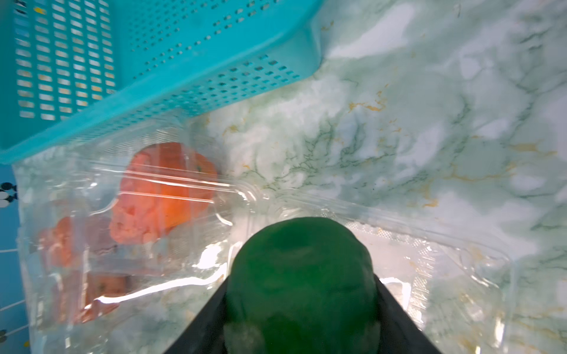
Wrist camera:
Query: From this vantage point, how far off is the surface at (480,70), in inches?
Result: 5.4 in
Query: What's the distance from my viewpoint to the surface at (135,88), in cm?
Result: 11.4 cm
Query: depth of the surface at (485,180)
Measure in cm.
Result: 13.7 cm
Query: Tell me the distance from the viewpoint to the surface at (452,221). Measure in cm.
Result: 14.3 cm
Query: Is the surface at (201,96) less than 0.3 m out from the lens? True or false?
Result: true
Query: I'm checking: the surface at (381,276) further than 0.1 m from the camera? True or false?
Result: true
